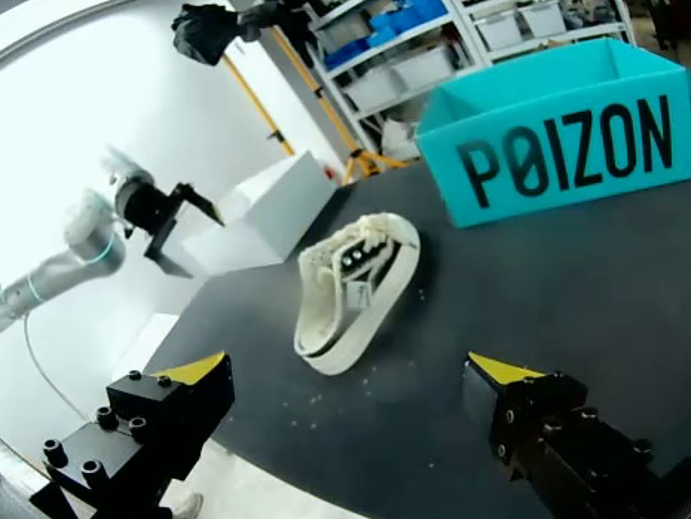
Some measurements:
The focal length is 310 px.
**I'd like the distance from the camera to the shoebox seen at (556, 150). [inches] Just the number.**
11.8

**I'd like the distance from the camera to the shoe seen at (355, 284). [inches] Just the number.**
14.7

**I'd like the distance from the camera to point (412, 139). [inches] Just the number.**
97.4

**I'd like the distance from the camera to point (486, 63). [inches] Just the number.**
65.2

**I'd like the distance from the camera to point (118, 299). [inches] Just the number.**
53.0

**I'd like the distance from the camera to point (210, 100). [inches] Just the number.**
72.0

